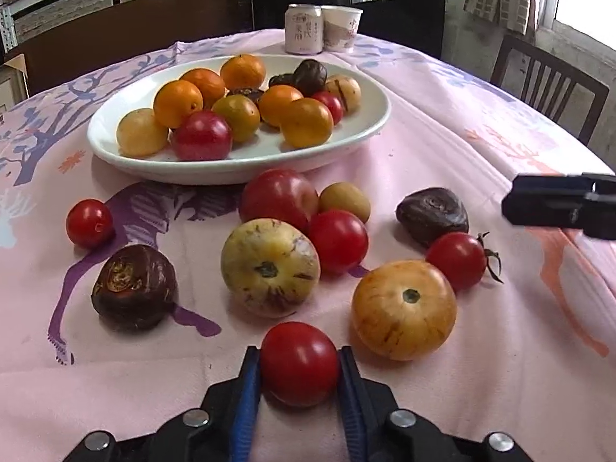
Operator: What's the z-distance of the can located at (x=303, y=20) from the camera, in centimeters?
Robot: 40.8 cm
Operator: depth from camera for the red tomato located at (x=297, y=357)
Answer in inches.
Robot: 4.2 in
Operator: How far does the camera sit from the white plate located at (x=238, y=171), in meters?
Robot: 0.171 m
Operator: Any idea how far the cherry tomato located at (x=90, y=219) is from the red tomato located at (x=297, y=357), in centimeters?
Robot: 14.1 cm
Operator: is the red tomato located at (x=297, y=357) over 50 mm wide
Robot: no
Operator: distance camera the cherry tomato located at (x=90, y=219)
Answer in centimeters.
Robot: 15.7 cm
